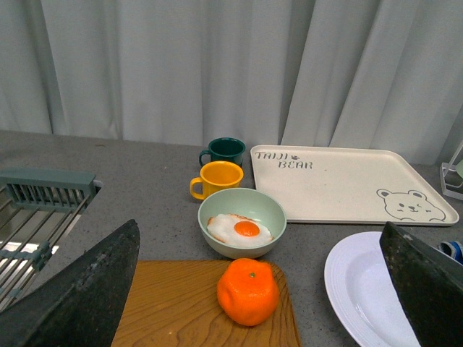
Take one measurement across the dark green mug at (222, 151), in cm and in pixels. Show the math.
Actual span ≈ 8.9 cm
Opposite edges: (201, 152), (244, 151)
Span in the image = √((244 - 201)² + (152 - 151)²) = 43 px
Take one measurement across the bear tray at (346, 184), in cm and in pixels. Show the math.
Actual span ≈ 38.3 cm
Opposite edges: (254, 183), (432, 187)
Span in the image = √((432 - 254)² + (187 - 183)²) = 178 px
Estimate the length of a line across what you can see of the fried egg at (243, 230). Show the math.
Actual span ≈ 10.4 cm
Opposite edges: (207, 226), (271, 234)
Span in the image = √((271 - 207)² + (234 - 226)²) = 64 px
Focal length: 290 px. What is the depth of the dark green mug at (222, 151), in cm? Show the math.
Distance = focal length × actual span / span in the image = 290 × 8.9 / 43 = 60.0 cm
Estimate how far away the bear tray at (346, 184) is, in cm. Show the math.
Distance = focal length × actual span / span in the image = 290 × 38.3 / 178 = 62.4 cm
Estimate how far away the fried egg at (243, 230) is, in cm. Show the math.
Distance = focal length × actual span / span in the image = 290 × 10.4 / 64 = 47.1 cm
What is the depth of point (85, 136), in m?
0.749
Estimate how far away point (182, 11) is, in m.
0.567
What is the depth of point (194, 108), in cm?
67.9
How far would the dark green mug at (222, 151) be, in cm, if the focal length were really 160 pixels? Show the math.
Distance = focal length × actual span / span in the image = 160 × 8.9 / 43 = 33.1 cm
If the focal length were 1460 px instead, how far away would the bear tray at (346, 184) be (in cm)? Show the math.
Distance = focal length × actual span / span in the image = 1460 × 38.3 / 178 = 314.1 cm
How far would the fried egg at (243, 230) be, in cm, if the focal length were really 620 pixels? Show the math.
Distance = focal length × actual span / span in the image = 620 × 10.4 / 64 = 100.8 cm
